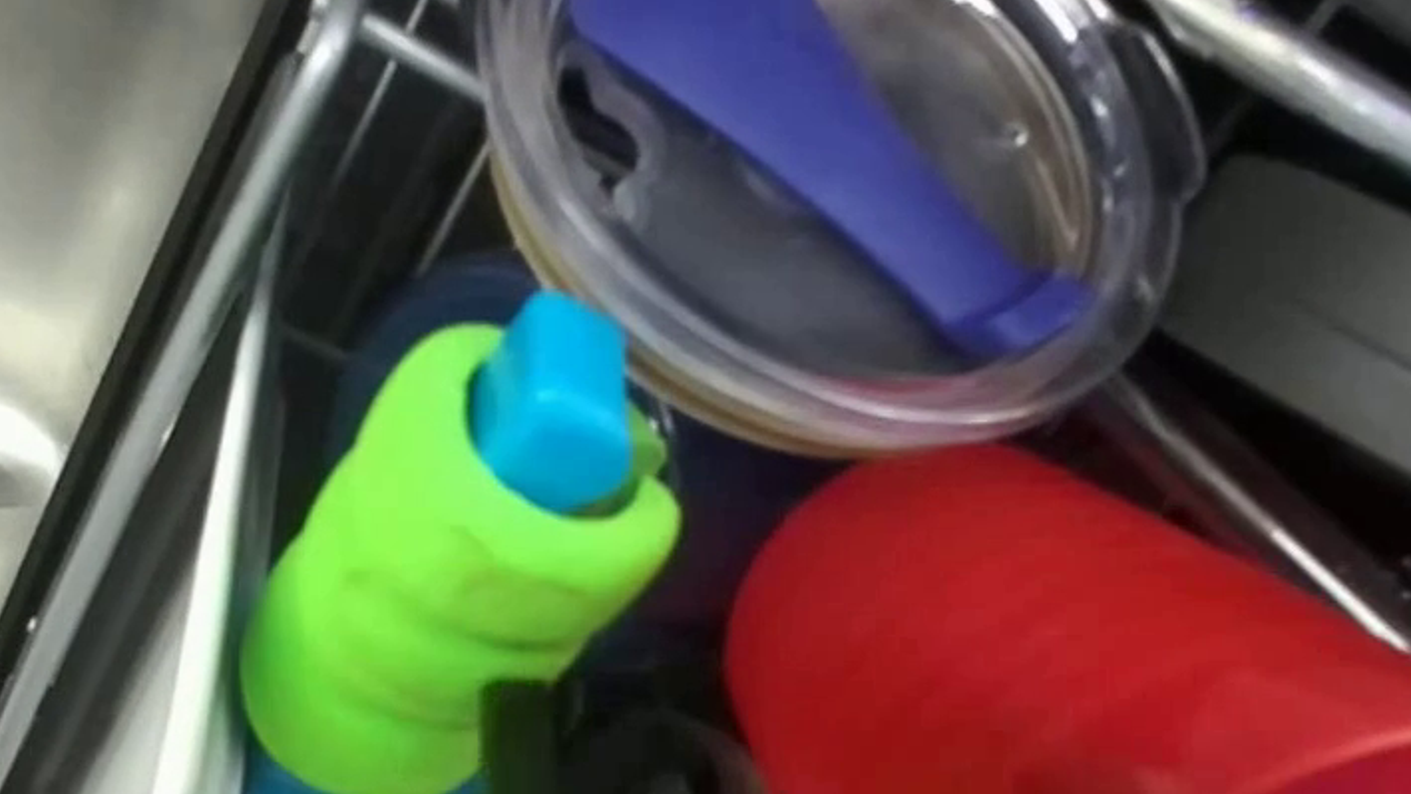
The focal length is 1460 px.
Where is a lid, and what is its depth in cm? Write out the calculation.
Pixel: (848, 142)
Edges: (494, 162), (1199, 162)
Span in the image = 1199 - 494 = 705 px
Actual span ≈ 8.6 cm
Depth = focal length * actual span / span in the image = 1460 * 8.6 / 705 = 17.8 cm
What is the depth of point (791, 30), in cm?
17.4
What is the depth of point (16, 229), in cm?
50.0
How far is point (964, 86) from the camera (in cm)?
18.0
